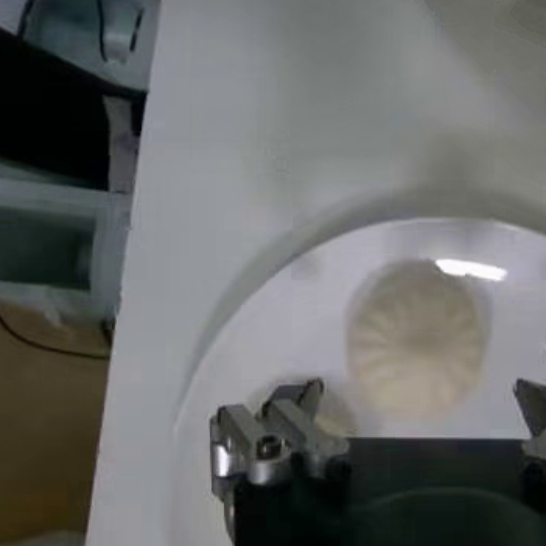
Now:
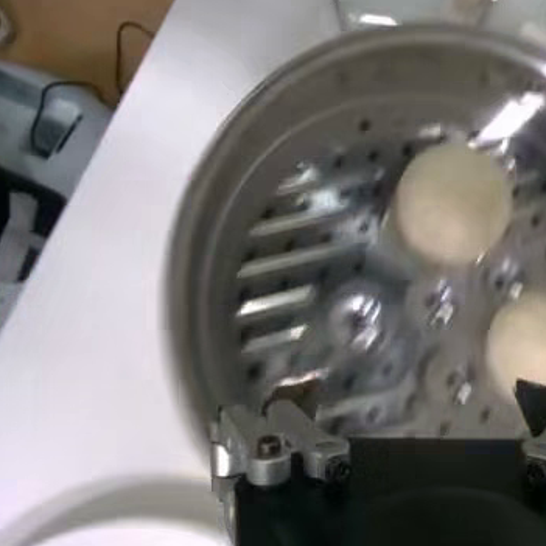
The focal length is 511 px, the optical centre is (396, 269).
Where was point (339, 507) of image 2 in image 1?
on the gripper
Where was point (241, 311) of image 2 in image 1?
out of view
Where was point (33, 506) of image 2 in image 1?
[254, 263]
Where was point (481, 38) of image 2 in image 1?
out of view
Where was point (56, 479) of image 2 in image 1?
[270, 227]
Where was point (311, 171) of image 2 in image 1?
out of view
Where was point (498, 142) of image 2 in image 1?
out of view
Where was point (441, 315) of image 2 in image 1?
out of view
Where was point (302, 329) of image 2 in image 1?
out of view
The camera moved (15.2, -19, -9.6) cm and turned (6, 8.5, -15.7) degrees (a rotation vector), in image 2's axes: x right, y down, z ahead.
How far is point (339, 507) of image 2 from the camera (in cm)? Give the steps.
Same point in image 1: it moves with the camera, so can't triangulate
Depth by eye ≈ 13.4 cm
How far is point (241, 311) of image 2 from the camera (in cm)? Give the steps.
Same point in image 1: out of view, so can't triangulate
Depth by eye ≈ 31.6 cm
